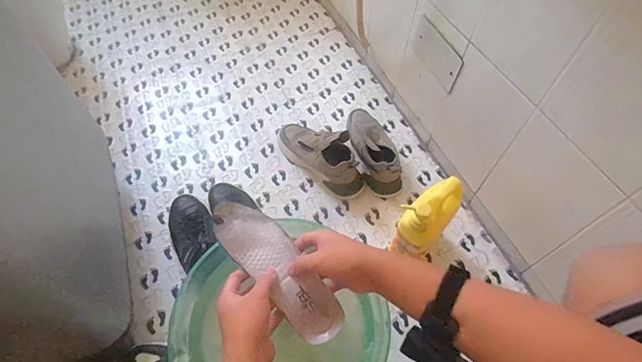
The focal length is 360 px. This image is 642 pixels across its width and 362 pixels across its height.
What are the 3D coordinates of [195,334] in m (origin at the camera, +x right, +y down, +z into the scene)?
(-0.198, 0.242, 0.571)

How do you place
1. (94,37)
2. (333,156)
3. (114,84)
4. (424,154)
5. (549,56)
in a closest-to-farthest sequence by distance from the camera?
(549,56)
(333,156)
(424,154)
(114,84)
(94,37)

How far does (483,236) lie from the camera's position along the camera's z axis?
0.882 meters

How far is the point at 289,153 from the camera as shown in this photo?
39.10 inches

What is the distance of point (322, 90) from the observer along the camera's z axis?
1.145 meters

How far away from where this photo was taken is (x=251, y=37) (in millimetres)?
1283

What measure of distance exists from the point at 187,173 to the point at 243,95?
1.040 ft

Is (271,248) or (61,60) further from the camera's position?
(61,60)

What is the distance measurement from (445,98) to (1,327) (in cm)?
106.1

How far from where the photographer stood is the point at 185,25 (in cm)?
131.2

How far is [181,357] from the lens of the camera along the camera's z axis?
1.779 ft

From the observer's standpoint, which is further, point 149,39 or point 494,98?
point 149,39

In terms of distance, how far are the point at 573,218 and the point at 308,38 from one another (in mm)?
981

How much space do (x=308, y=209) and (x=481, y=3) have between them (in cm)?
57.3

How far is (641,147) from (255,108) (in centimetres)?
90.1

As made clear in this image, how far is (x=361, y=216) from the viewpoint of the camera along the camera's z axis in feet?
2.973

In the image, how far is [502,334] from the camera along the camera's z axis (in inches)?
12.05

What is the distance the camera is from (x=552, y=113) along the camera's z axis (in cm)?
61.2

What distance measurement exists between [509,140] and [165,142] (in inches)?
34.65

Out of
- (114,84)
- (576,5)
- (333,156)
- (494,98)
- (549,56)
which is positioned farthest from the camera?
(114,84)

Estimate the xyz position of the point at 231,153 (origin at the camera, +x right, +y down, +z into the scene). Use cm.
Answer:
(-24.9, -7.8, 100.9)

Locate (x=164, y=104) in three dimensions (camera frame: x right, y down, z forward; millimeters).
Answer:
(-478, -234, 1103)

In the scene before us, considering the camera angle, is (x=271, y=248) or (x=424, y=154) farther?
(x=424, y=154)
